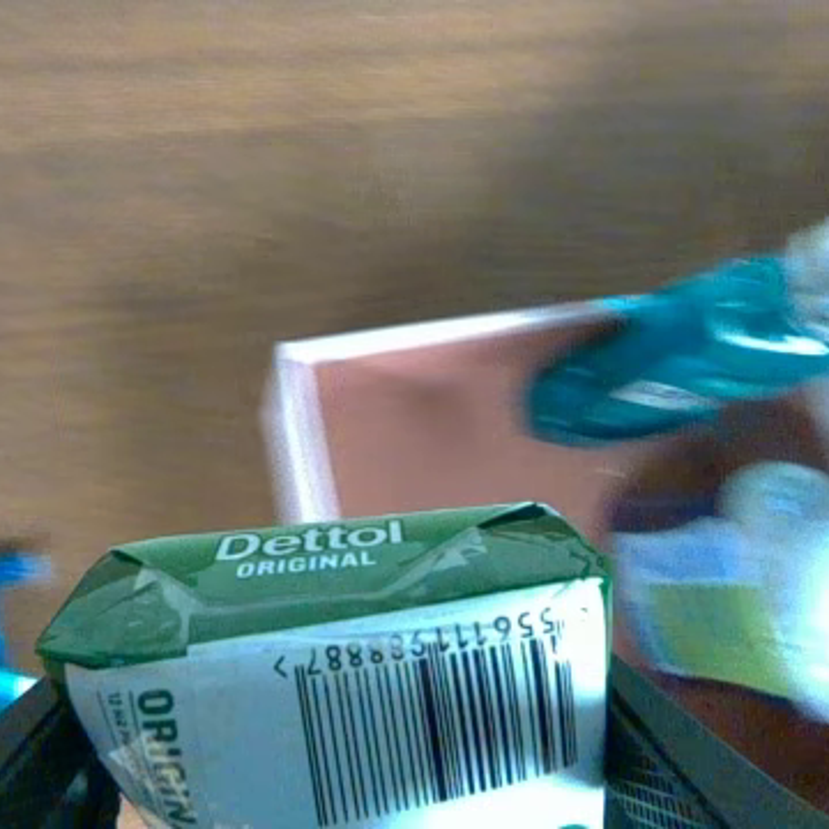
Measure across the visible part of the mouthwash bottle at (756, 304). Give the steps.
True size ≈ 4.2 cm
Edges: (738, 261), (791, 386)
Apparent size = √((791 − 738)² + (386 − 261)²) = 136 px
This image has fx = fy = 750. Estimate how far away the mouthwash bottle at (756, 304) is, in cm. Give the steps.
Distance from the camera = focal length × true size ÷ apparent size = 750 × 4.2 ÷ 136 = 23.2 cm
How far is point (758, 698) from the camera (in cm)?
31.4
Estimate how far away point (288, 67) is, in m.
0.36
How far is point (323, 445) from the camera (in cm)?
32.1
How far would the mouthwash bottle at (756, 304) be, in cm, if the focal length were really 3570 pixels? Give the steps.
Distance from the camera = focal length × true size ÷ apparent size = 3570 × 4.2 ÷ 136 = 110.2 cm
